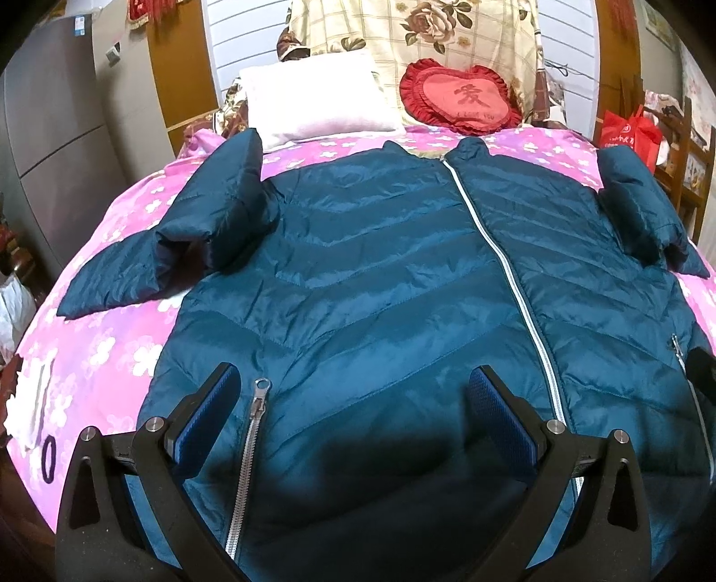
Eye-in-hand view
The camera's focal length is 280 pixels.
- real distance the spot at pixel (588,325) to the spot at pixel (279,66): 37.5in.
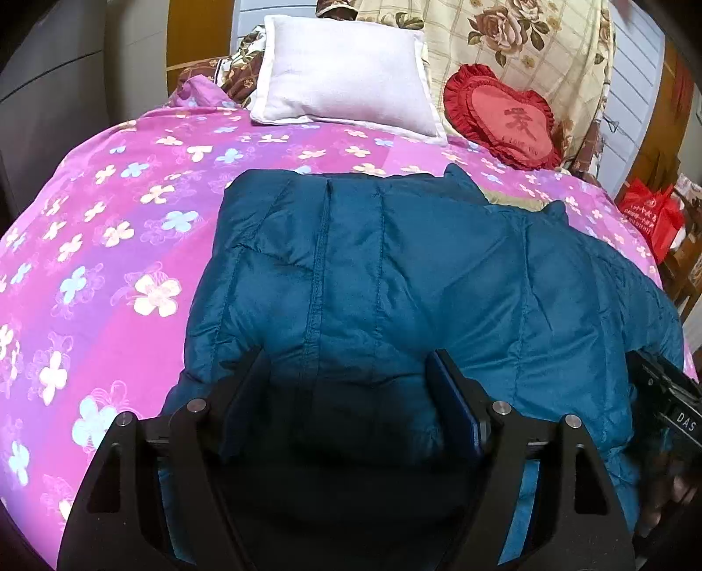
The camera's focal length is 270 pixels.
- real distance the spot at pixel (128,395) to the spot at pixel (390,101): 23.8in.
